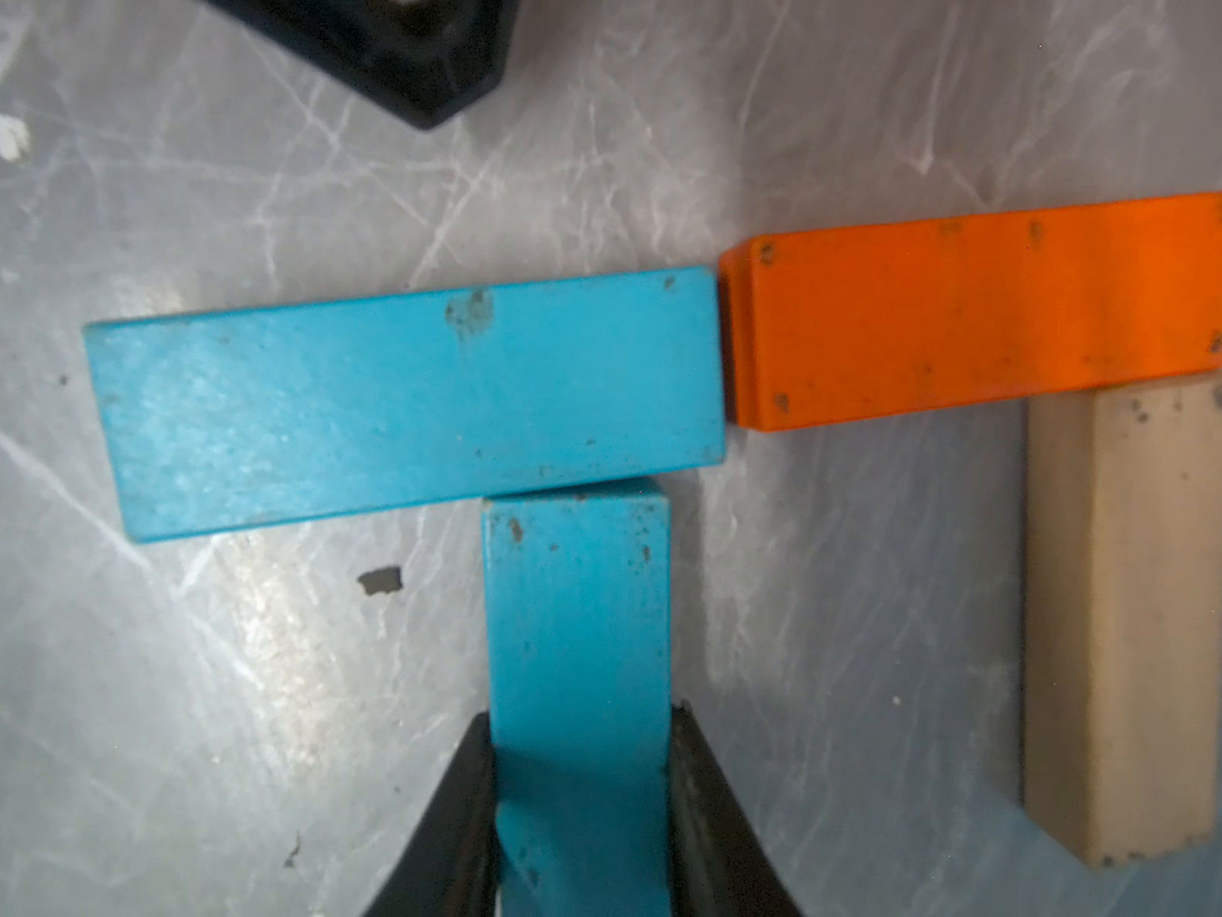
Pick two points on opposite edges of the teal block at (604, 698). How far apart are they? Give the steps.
Actual size ≈ 2.9 cm
Edges: (490, 699), (670, 698)
Size in pixels = √((670 − 490)² + (699 − 698)²) = 180 px
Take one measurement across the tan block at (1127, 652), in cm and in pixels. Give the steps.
Actual size ≈ 8.7 cm
Edges: (1125, 862), (1131, 385)
Size in pixels = √((1131 − 1125)² + (862 − 385)²) = 477 px
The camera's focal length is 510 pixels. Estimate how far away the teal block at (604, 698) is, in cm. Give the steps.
Depth = focal length × actual size / size in pixels = 510 × 2.9 / 180 = 8.2 cm
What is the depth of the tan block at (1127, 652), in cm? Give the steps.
Depth = focal length × actual size / size in pixels = 510 × 8.7 / 477 = 9.3 cm
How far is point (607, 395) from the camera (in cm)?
7.8
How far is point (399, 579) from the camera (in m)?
0.09
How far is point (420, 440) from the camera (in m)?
0.08
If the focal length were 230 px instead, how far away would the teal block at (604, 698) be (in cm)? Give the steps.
Depth = focal length × actual size / size in pixels = 230 × 2.9 / 180 = 3.7 cm
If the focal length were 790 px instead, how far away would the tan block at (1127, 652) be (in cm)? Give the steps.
Depth = focal length × actual size / size in pixels = 790 × 8.7 / 477 = 14.4 cm
